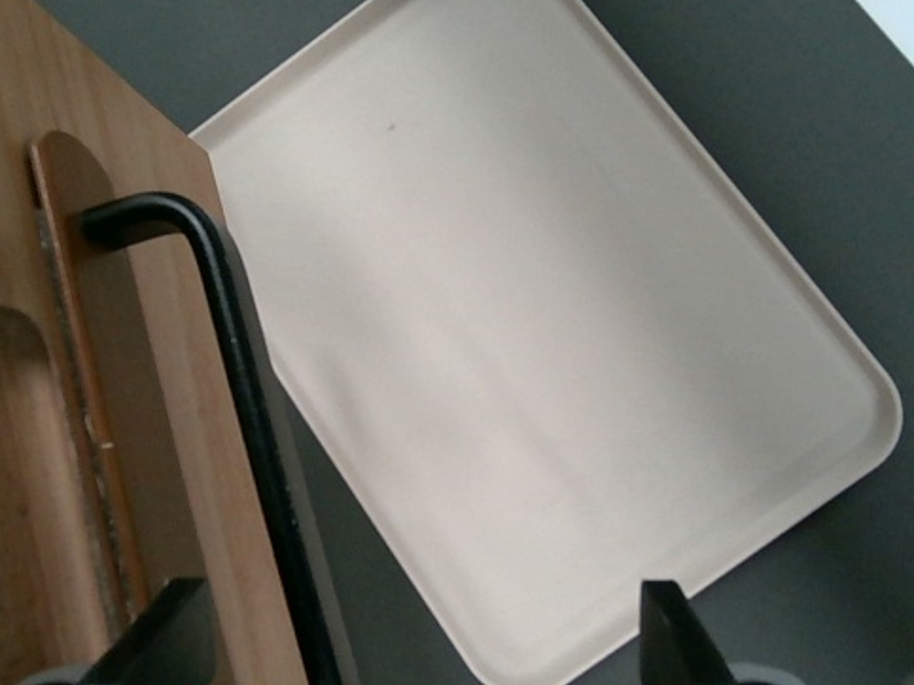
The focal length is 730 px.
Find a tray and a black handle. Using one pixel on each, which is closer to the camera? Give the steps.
Tray: at (549, 322), depth ≈ 41.6 cm
Black handle: at (256, 438), depth ≈ 16.8 cm
Comparison: 16.8 < 41.6
Answer: black handle
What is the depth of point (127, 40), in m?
0.470
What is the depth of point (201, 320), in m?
0.232
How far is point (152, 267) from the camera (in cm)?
21.0
